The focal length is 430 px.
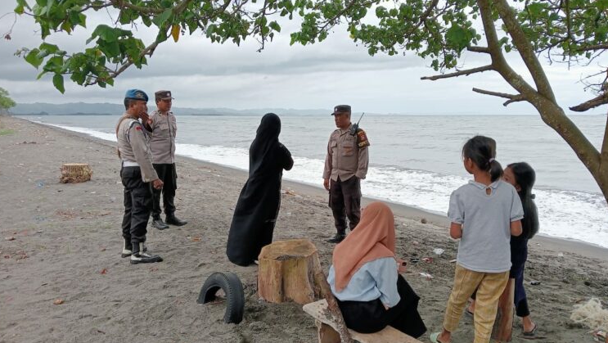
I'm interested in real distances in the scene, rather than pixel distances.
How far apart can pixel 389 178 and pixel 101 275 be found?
41.9 ft

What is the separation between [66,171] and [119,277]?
7514 mm

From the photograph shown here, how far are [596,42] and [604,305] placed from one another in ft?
9.88

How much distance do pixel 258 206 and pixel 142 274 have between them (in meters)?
1.60

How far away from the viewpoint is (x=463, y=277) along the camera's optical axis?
3220 mm

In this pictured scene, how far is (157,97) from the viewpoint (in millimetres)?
6632

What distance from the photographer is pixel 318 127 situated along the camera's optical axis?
229ft

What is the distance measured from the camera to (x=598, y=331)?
12.8 ft

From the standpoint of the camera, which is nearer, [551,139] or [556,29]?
[556,29]

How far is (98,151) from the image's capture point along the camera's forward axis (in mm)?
21135

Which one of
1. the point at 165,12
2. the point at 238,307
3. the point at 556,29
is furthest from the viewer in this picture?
the point at 556,29

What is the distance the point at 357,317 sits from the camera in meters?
3.07

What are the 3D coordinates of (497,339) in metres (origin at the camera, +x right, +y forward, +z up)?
(1.67, 3.65, -1.44)

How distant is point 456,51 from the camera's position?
5.54 meters

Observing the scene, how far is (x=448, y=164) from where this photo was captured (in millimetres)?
20953

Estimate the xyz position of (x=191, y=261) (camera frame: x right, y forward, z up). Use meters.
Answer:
(-1.47, 5.58, -1.18)

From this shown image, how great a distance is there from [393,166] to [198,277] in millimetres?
16271

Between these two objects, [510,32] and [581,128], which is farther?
[581,128]

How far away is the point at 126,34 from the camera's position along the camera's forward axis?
99.3 inches

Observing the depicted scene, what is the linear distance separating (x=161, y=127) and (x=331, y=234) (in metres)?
3.31

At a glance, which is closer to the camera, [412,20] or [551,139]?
[412,20]

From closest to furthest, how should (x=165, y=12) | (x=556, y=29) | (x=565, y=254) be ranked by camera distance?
(x=165, y=12) < (x=556, y=29) < (x=565, y=254)

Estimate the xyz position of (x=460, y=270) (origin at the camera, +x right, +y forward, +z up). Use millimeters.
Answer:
(1193, 3247, -756)
